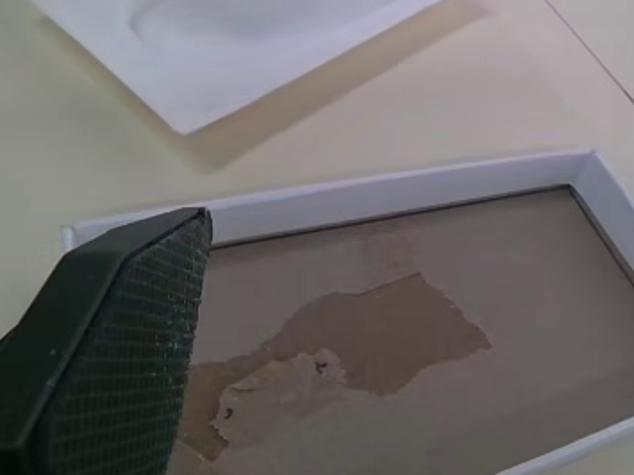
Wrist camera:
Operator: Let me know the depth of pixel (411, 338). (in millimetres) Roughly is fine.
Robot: 219 millimetres.
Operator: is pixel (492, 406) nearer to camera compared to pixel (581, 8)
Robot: Yes.
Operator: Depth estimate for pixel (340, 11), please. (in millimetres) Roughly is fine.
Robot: 297 millimetres.
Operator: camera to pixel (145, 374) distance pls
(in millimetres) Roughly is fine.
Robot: 78 millimetres.
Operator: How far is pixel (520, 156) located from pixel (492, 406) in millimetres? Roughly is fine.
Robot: 108 millimetres.
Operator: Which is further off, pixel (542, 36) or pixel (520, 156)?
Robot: Pixel (542, 36).
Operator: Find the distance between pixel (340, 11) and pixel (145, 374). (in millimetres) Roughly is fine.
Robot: 247 millimetres.
